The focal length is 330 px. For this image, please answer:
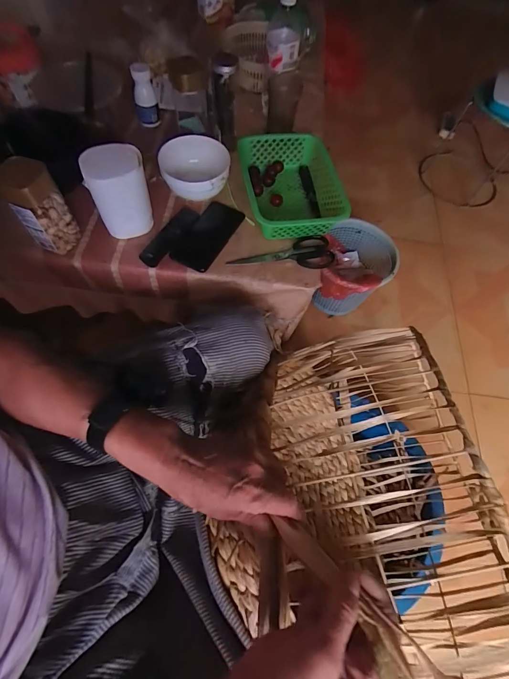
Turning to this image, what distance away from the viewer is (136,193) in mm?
541

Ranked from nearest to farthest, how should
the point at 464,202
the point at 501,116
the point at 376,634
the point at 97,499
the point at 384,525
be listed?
1. the point at 376,634
2. the point at 97,499
3. the point at 384,525
4. the point at 501,116
5. the point at 464,202

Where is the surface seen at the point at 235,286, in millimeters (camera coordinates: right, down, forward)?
(-35, -99, 614)

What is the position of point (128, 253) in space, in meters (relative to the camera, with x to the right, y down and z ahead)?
(-0.230, -0.157, 0.603)

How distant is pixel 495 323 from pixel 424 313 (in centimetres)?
25.5

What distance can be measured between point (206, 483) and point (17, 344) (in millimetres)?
246

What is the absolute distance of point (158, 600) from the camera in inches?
16.40

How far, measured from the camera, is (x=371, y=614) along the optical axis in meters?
0.273

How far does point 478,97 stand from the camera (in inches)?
42.89

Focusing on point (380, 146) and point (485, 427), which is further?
point (380, 146)

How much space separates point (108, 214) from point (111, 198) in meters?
0.039

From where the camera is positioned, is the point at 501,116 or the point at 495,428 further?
the point at 501,116

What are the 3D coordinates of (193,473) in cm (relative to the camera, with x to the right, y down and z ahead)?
(-6.2, 13.5, 33.3)

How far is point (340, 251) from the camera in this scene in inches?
40.57

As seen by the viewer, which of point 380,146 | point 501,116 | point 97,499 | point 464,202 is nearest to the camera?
point 97,499

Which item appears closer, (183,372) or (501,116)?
(183,372)

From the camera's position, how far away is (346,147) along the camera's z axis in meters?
1.354

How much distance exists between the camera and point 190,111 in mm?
794

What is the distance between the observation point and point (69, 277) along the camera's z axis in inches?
25.67

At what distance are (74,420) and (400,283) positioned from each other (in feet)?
3.436

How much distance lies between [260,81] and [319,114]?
166 mm

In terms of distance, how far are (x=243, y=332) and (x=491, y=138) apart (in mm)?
1441

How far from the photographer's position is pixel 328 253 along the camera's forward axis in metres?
0.626
